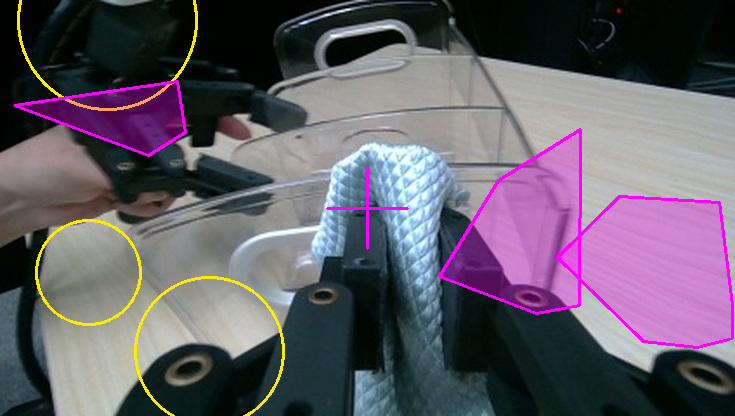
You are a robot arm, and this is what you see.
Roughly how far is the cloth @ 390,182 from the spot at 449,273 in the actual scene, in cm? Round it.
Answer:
3 cm
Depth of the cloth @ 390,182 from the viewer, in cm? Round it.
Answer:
9 cm
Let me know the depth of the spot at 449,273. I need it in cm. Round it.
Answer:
8 cm
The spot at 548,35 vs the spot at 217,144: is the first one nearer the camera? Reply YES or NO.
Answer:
NO
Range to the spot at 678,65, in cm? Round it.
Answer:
140 cm
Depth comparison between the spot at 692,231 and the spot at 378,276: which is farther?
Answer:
the spot at 692,231
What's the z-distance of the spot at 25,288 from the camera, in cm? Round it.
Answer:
31 cm
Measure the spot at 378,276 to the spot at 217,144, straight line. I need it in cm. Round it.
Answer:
45 cm
